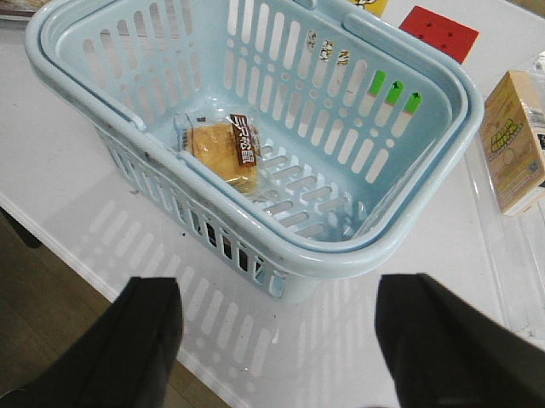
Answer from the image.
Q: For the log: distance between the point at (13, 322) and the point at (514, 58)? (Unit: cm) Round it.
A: 127 cm
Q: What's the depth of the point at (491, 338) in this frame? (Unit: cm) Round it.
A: 8 cm
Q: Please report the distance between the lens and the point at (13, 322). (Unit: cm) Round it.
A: 111 cm
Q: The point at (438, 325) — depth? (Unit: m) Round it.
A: 0.09 m
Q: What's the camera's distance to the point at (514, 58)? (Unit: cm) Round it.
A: 66 cm
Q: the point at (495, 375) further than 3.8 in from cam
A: No
